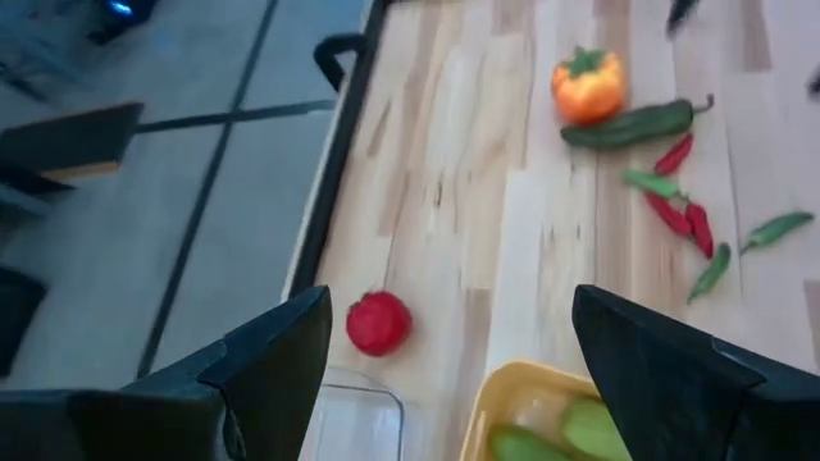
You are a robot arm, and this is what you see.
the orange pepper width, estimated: 0.075 m.
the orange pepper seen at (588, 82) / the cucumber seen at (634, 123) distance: 0.065 m.
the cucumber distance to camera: 0.431 m.
